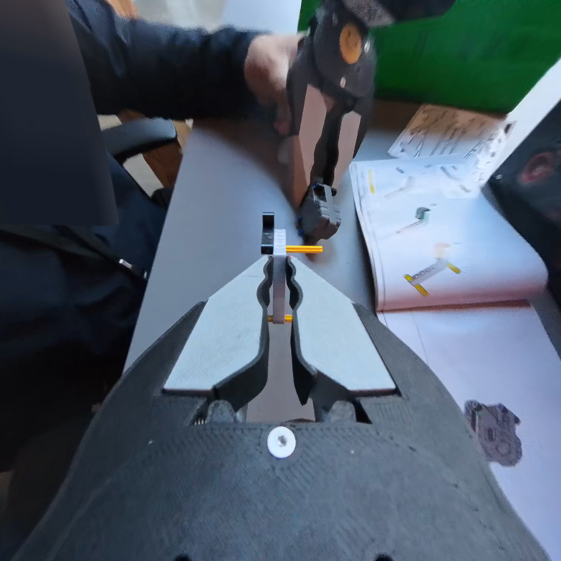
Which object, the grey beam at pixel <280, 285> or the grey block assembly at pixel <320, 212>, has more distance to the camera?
the grey block assembly
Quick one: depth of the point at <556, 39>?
227 mm
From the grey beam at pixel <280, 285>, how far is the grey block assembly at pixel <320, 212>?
96 mm
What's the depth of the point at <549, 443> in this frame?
162 mm
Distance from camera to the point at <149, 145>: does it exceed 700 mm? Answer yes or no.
no
